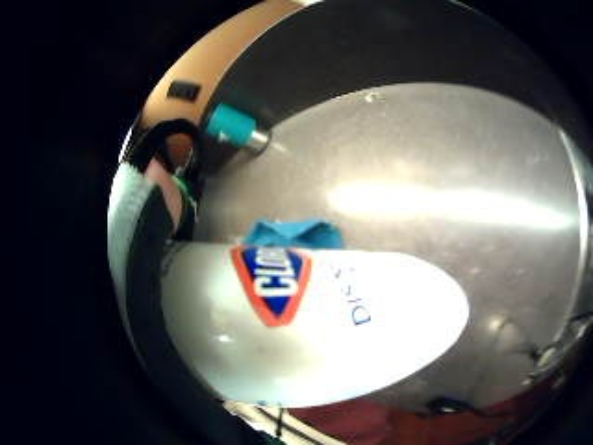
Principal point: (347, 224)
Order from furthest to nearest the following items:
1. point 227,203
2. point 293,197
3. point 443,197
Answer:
point 227,203 > point 293,197 > point 443,197

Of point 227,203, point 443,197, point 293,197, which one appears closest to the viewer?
point 443,197

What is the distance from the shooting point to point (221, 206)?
0.38 meters

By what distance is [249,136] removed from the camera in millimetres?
269

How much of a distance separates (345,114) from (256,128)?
0.23 metres

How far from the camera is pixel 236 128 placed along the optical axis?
0.23m

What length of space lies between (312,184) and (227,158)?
1.509 feet

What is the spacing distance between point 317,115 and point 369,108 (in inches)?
4.33

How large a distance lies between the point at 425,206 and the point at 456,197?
0.138 ft

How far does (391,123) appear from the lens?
18.7 centimetres

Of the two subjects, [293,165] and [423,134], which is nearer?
[423,134]

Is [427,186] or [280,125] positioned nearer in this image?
[427,186]

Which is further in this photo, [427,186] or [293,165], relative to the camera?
[293,165]

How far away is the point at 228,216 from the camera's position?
350mm

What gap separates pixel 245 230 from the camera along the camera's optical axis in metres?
0.30

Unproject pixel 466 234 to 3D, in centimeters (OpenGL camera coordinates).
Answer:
(13.6, -1.2, -14.0)

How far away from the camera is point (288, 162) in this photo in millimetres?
265

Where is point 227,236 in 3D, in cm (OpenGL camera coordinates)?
(-34.4, -3.4, -34.3)

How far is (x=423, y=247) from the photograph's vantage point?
0.523 feet

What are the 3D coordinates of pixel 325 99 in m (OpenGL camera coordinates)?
(-0.047, 0.261, -0.243)

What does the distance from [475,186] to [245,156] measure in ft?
1.74

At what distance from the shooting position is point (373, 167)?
192mm

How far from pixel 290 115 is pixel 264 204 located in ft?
0.73
